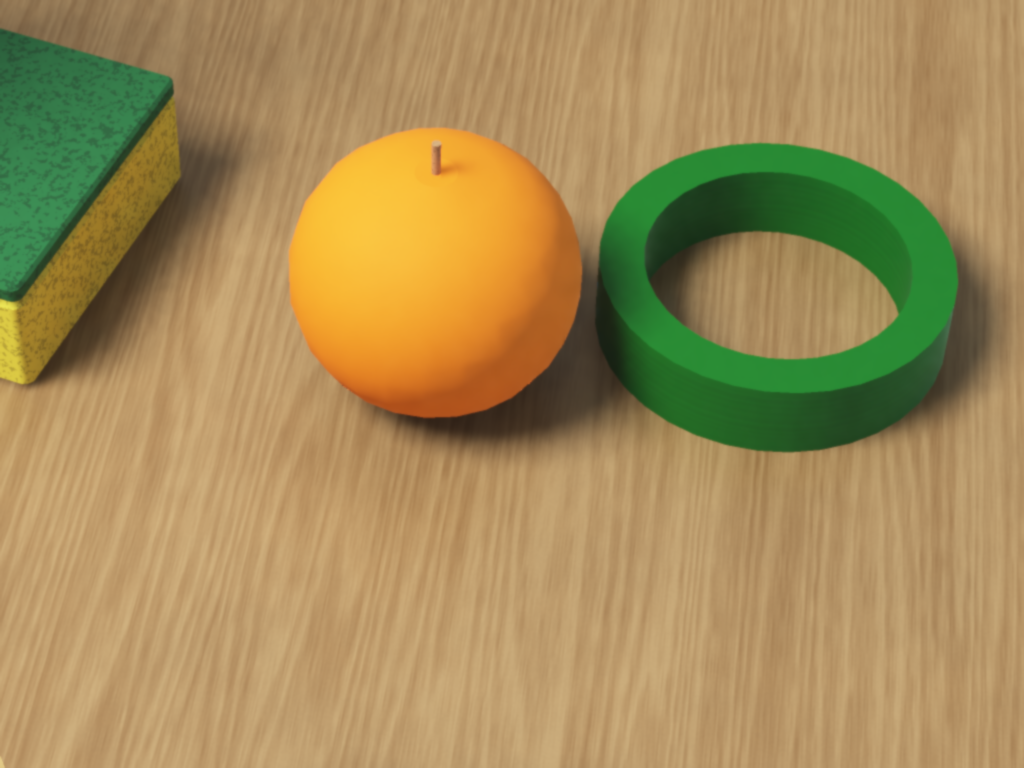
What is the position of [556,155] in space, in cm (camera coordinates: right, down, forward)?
(1.4, -7.0, 83.7)

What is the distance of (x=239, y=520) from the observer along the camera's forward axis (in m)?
0.733

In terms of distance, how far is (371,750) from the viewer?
683 mm

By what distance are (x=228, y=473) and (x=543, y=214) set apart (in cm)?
11.2

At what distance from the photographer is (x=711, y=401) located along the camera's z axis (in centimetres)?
74.7

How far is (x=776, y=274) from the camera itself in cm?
80.4

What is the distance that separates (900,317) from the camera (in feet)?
2.490

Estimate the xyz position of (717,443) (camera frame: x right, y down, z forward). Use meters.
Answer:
(0.057, 0.016, 0.757)

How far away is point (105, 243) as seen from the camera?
0.783m

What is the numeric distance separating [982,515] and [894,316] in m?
0.077

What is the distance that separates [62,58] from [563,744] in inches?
10.34

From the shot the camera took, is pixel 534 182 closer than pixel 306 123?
Yes

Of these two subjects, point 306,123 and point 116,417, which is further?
point 306,123

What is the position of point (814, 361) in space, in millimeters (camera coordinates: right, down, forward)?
(83, -6, 746)

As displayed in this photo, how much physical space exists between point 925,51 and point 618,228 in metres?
0.153

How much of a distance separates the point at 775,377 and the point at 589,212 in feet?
0.343

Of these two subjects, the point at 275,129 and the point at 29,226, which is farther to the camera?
the point at 275,129

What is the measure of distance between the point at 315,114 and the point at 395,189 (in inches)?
5.39

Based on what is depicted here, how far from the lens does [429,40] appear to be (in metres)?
0.873

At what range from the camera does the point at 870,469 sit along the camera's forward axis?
0.752 meters

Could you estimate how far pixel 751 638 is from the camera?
71.0cm
